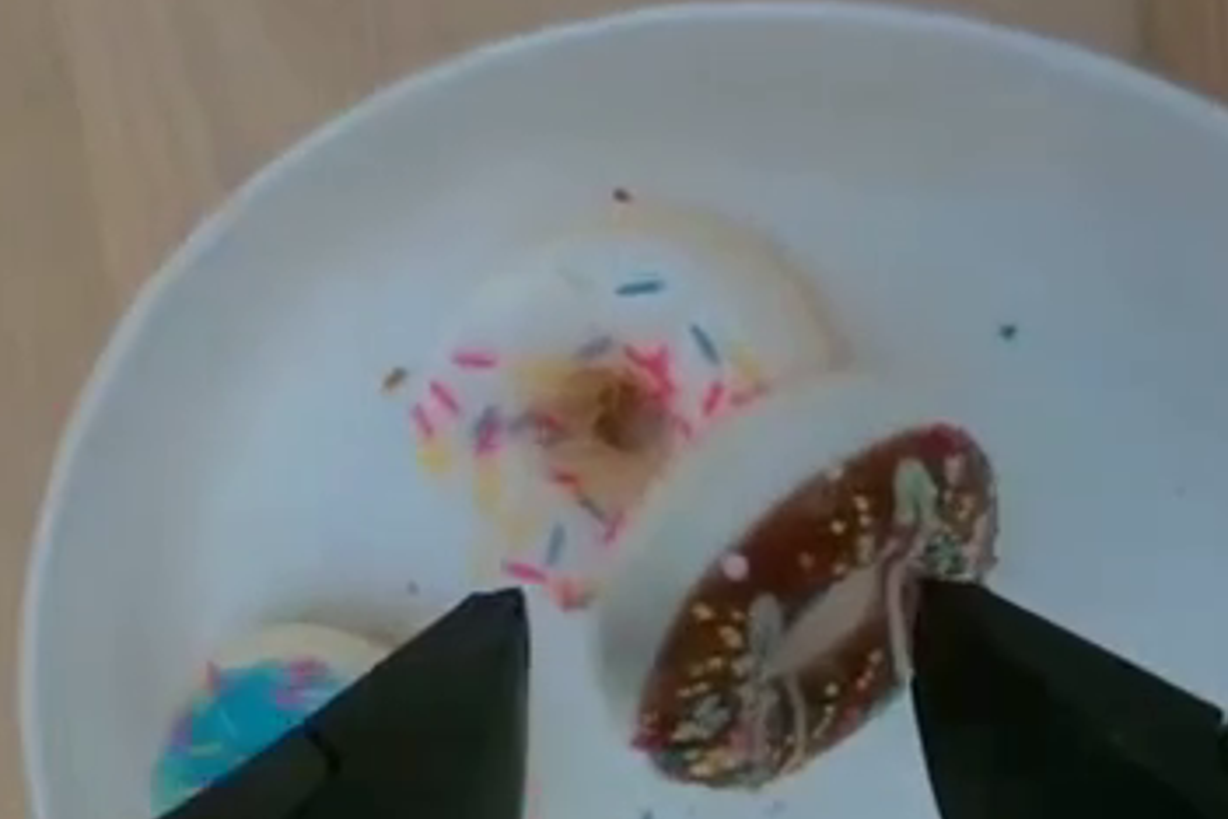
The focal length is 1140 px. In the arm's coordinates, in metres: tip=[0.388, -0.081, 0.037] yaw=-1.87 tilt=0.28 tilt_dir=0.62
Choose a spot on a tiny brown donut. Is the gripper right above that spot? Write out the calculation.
Tiny brown donut: pixel (816, 607)
Spot straight below the gripper: (712, 609)
Gap right in the image ≈ 0.010 m
Gap up in the image ≈ 0.000 m
Image right, in the arm's axes = (cos(yaw), sin(yaw)) = (cos(-1.87), sin(-1.87)) = (-0.295, -0.956)
Image up, in the arm's axes = (-sin(yaw), cos(yaw)) = (0.956, -0.295)
Move = gap right × image right + gap up × image up = 0.010 × (-0.295, -0.956) + 0.000 × (0.956, -0.295) = (-0.003, -0.010) m
New position = tip + move = (0.388, -0.081) + (-0.003, -0.010) = (0.385, -0.091) m
Distance to move = √((-0.003)² + (-0.010)²) = 0.010 m
Lined up (within 0.02 m)? 0.010 < 0.02, so yes
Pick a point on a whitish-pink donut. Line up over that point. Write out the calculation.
Whitish-pink donut: pixel (593, 411)
Spot straight below the gripper: (712, 609)
Gap right in the image ≈ -0.015 m
Gap up in the image ≈ 0.016 m
Image right, in the arm's axes = (cos(yaw), sin(yaw)) = (cos(-1.87), sin(-1.87)) = (-0.295, -0.956)
Image up, in the arm's axes = (-sin(yaw), cos(yaw)) = (0.956, -0.295)
Move = gap right × image right + gap up × image up = -0.015 × (-0.295, -0.956) + 0.016 × (0.956, -0.295) = (0.020, 0.010) m
New position = tip + move = (0.388, -0.081) + (0.020, 0.010) = (0.408, -0.071) m
Distance to move = √(0.020² + 0.010²) = 0.022 m
Lined up before the move (within 0.02 m)? 0.022 ≥ 0.02, so no
